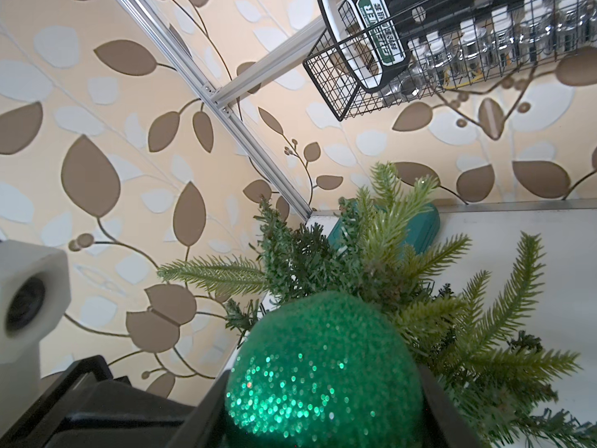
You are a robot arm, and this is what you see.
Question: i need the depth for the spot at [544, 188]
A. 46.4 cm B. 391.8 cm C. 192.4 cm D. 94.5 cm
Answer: A. 46.4 cm

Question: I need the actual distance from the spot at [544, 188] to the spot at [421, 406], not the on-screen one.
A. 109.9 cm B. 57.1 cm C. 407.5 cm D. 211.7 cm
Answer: B. 57.1 cm

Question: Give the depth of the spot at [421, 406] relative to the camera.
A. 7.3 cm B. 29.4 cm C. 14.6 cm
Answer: A. 7.3 cm

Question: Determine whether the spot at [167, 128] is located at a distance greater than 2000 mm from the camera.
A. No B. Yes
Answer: A. No

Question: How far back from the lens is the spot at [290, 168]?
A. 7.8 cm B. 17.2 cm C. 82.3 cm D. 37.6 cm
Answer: C. 82.3 cm

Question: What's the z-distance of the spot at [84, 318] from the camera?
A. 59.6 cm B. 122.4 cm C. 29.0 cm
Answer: A. 59.6 cm

